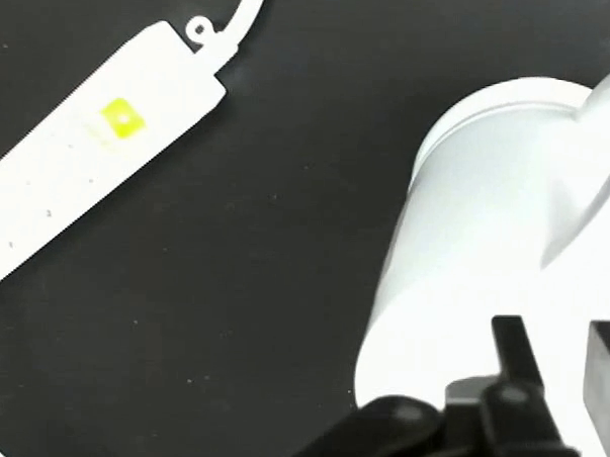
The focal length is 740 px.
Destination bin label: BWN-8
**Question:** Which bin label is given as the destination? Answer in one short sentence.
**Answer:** The destination bin label is BWN-8.

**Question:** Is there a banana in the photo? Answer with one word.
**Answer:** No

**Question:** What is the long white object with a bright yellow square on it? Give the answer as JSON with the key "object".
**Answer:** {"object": "power strip"}

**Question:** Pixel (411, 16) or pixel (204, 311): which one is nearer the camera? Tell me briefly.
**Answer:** Pixel (411, 16), I think.

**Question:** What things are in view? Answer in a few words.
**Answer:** Power strip with cable, white cup-like object, black gripper, dark surface

